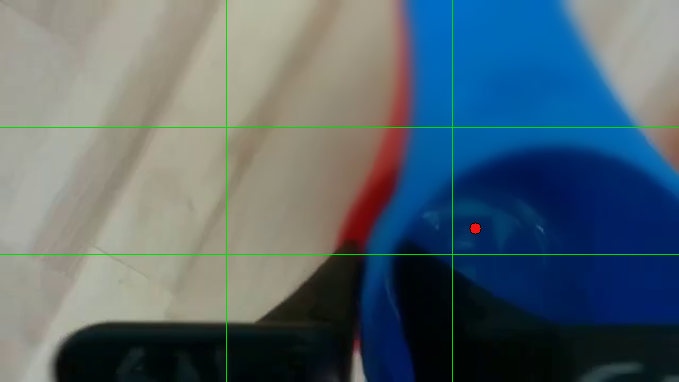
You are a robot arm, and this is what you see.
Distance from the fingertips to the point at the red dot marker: 2.3 inches.
